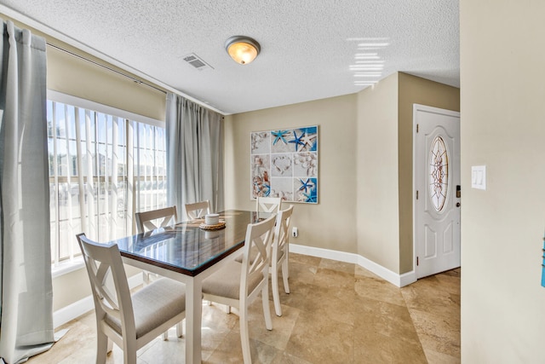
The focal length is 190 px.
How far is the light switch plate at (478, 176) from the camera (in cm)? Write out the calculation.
Edges: (479, 165), (479, 189)
Actual size ≈ 11.5 cm
Size in pixels = 189 - 165 = 24 px
Distance from the camera = focal length · actual size / size in pixels = 190 · 11.5 / 24 = 91.0 cm
